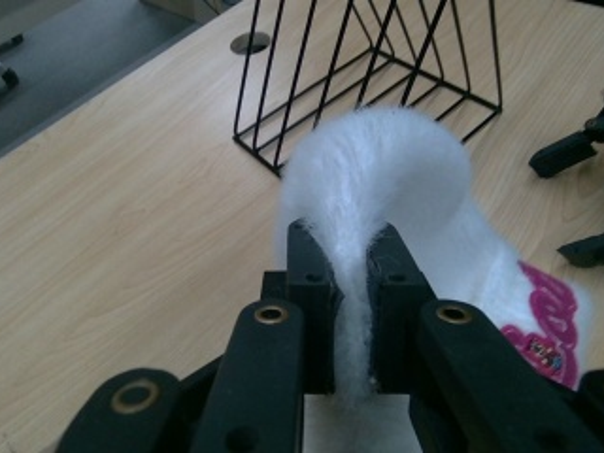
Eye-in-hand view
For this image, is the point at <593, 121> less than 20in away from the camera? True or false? True
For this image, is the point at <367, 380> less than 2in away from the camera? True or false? False
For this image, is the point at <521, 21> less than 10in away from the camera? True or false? False
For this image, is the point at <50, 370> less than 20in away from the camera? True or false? True
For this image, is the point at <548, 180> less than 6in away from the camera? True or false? False
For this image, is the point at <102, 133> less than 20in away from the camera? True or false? True
